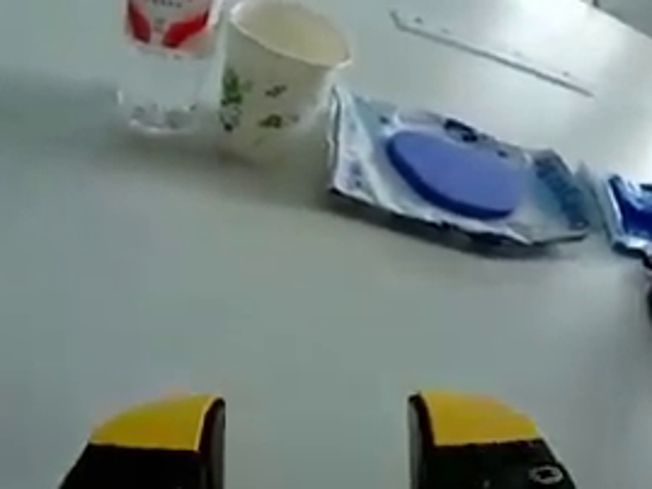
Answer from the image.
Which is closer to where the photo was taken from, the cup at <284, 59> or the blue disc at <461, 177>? The cup.
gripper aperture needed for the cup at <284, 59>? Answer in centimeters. 6.1 centimeters.
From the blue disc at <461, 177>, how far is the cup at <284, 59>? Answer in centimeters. 15.7 centimeters.
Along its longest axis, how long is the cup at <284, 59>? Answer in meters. 0.093 meters.
